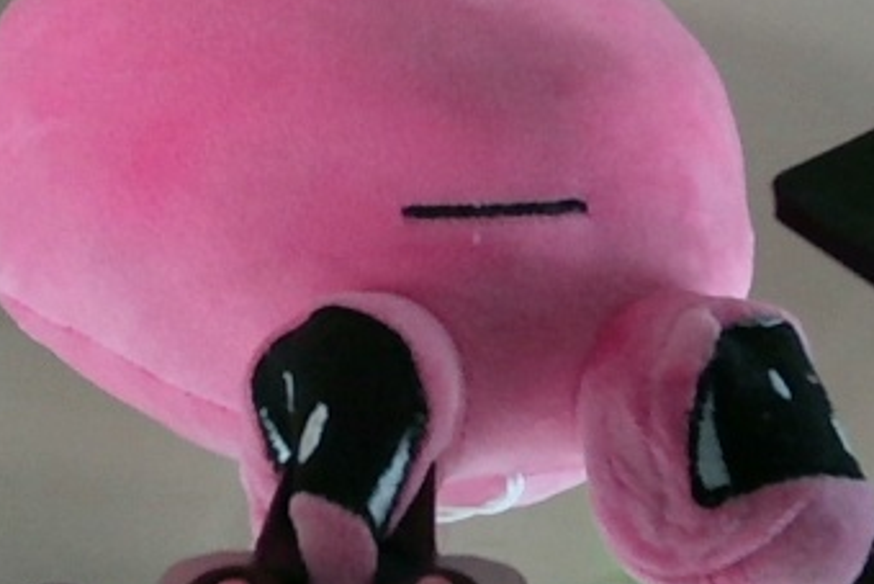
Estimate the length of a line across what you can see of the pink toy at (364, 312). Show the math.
True size: about 12.4 cm
Edges: (126, 401), (741, 172)
Size in pixels = sqrt((741 - 126)^2 + (401 - 172)^2) = 656 px
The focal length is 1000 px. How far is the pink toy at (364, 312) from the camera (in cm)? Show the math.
Distance = focal length * true size / size in pixels = 1000 * 12.4 / 656 = 18.9 cm
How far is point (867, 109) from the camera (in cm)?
55.9
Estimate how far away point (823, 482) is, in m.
0.142
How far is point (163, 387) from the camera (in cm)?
18.7
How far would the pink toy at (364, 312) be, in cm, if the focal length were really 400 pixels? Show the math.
Distance = focal length * true size / size in pixels = 400 * 12.4 / 656 = 7.6 cm
